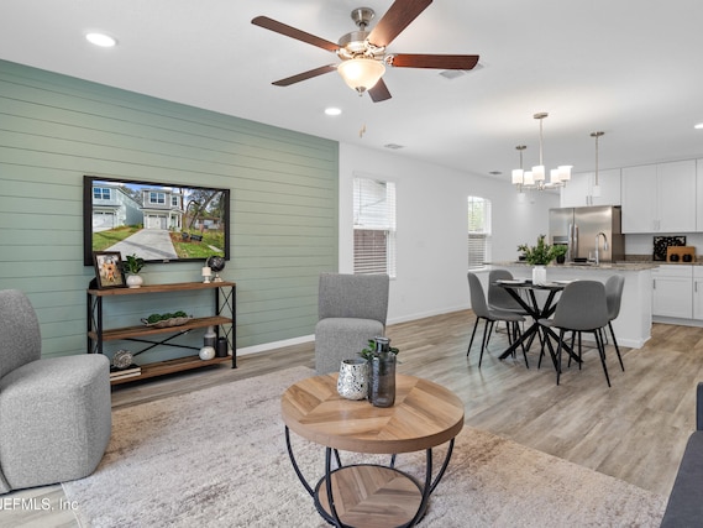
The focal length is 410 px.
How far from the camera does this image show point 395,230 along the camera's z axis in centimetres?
640

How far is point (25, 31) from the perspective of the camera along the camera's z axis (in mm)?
2641

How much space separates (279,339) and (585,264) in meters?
4.09

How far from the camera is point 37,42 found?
2782 mm

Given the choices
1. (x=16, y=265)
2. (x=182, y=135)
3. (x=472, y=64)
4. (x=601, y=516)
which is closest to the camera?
(x=601, y=516)

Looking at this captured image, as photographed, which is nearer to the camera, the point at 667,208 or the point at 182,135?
the point at 182,135

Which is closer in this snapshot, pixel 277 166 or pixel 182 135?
pixel 182 135

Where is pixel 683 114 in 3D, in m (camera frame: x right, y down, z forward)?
(3.50, -1.58, 4.42)

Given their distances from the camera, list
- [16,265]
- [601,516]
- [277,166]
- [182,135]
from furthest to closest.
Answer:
[277,166] > [182,135] > [16,265] > [601,516]

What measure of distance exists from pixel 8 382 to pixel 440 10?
10.3 ft

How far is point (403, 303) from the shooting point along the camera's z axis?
6.57 m

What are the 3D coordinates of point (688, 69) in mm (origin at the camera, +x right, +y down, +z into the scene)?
(2677, -1543, 3334)

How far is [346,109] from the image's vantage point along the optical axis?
4.22 meters

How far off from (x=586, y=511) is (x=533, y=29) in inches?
109

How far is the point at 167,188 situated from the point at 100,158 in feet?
1.96

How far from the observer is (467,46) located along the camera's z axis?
293cm

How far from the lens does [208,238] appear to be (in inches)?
165

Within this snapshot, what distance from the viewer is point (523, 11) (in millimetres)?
2500

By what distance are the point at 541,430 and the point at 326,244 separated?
11.0 ft

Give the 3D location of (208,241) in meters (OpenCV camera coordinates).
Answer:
(-1.49, -0.23, 4.18)

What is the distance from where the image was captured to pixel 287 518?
5.87ft

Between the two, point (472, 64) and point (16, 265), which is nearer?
point (472, 64)

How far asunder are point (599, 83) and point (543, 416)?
9.26 feet
